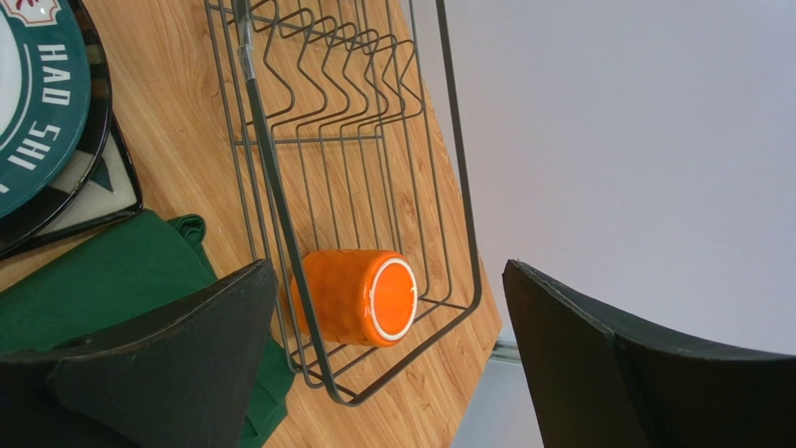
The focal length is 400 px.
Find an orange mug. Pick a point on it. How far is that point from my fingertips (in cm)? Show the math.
Where the fingertips would meet: at (391, 268), depth ≈ 14.9 cm
Orange mug: at (360, 280), depth ≈ 32.1 cm
Ahead = object depth − fingertip depth = 32.1 − 14.9 = 17.2 cm
Right of the fingertips ≈ -2.5 cm
Down from the fingertips ≈ 2.9 cm
Straight-line distance = √(ahead² + right² + down²) = √(17.2² + (-2.5)² + 2.9²) = 17.6 cm
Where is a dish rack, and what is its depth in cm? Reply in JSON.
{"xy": [336, 157], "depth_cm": 45.2}
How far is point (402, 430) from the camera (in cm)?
52.7
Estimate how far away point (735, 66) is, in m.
0.428
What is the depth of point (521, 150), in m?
0.597
